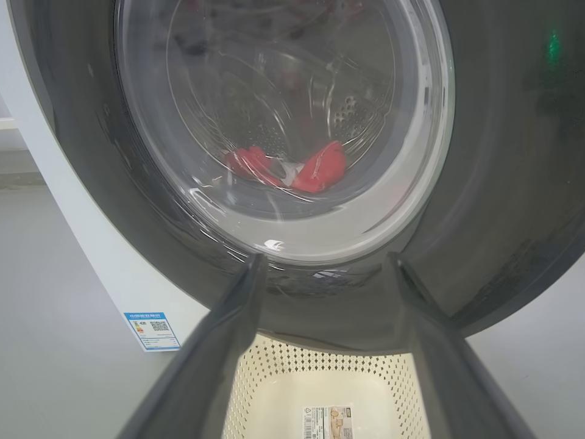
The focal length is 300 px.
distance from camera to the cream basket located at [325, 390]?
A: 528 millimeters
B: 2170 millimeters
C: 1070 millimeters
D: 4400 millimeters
A: 528 millimeters
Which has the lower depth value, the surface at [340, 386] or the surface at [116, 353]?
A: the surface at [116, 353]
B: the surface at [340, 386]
B: the surface at [340, 386]
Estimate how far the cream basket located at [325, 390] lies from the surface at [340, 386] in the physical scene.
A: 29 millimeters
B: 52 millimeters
A: 29 millimeters
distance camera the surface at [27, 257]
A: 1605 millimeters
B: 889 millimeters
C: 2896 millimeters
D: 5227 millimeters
B: 889 millimeters
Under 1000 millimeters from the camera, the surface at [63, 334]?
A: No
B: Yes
B: Yes
